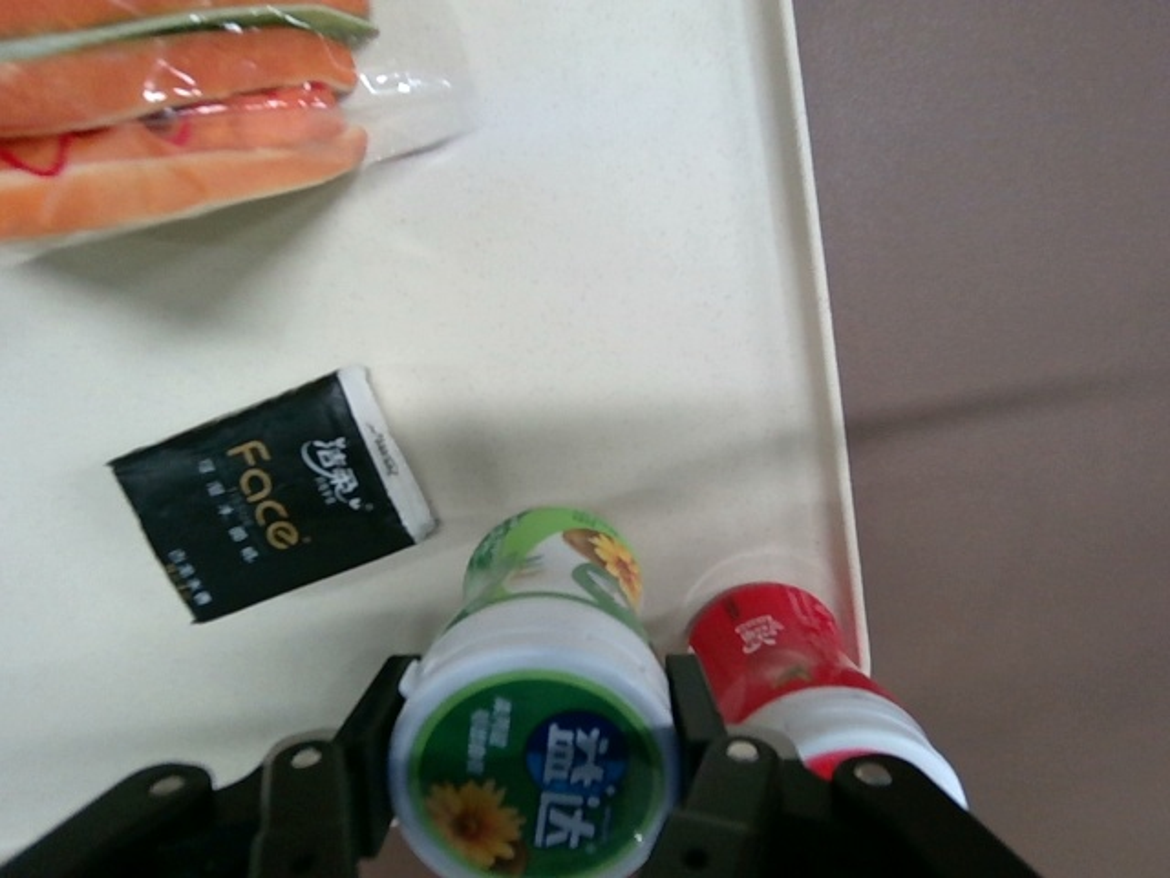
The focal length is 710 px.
### Rotate this picture by 180°. Which side is the red-bodied bottle at (776,650) on relative to the green gum at (534,732), left or right?
left

### Suppose the green gum at (534,732) is dragged straight away from the black packet at (271,494). Which way does it move in the camera's view, right or left?
right

### Starting at the red-bodied bottle at (776,650) in the picture, which direction, left or right, leads horizontally to the wrapped sandwich at (185,110)?
left

### Would the green gum at (534,732) lead if the black packet at (271,494) and the green gum at (534,732) got reeled in toward the camera together?
yes

### Were the photo reflected across its vertical midline, where would the wrapped sandwich at (185,110) end up, left or right?
right

### When handing tools across in bottom-to-top image order, which of the red-bodied bottle at (776,650) or the wrapped sandwich at (185,110) passes over last?
the wrapped sandwich

